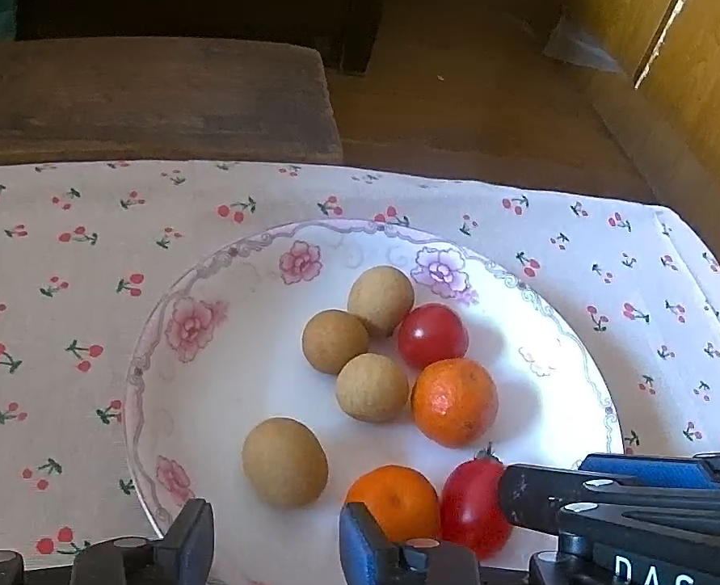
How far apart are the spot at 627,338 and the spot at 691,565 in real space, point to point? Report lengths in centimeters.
24.8 centimetres
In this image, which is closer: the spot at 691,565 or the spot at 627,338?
the spot at 691,565
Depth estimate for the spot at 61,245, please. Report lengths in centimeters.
26.3 centimetres
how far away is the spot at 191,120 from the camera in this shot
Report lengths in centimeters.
34.4 centimetres
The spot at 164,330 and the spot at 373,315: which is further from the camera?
the spot at 373,315
